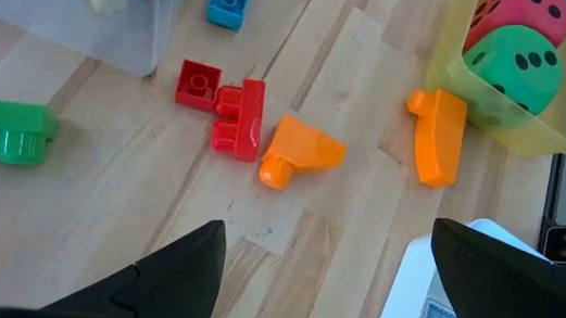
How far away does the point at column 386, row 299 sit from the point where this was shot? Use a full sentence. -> Seen from the camera, the point at column 386, row 299 lies at a depth of 0.315 meters.
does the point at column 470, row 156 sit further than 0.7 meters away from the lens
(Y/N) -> N
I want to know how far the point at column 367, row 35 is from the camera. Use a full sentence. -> From where the picture was taken, the point at column 367, row 35 is about 0.391 meters away.
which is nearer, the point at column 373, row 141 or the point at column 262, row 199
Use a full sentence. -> Comparing the point at column 373, row 141 with the point at column 262, row 199, the nearer to the camera is the point at column 262, row 199.
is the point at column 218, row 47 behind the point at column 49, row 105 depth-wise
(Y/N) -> Y
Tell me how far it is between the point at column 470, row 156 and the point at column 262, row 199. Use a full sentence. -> The actual distance between the point at column 470, row 156 and the point at column 262, row 199 is close to 0.250 meters.
